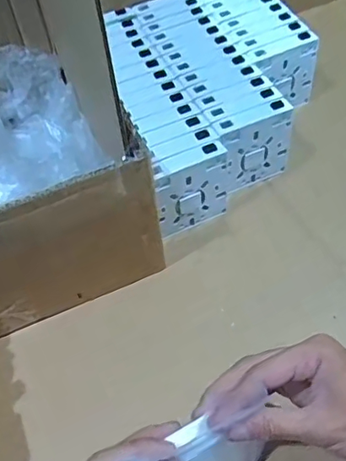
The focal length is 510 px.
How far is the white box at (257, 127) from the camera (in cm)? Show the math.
Edge pixels: (250, 77), (250, 186)
Real size ≈ 11.5 cm
Size in pixels = 186 - 77 = 109 px
Distance = focal length * real size / size in pixels = 510 * 11.5 / 109 = 53.8 cm
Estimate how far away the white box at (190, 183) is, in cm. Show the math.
Edge pixels: (156, 201), (228, 174)
Real size ≈ 7.8 cm
Size in pixels = sqrt((228 - 156)^2 + (201 - 174)^2) = 77 px
Distance = focal length * real size / size in pixels = 510 * 7.8 / 77 = 51.7 cm
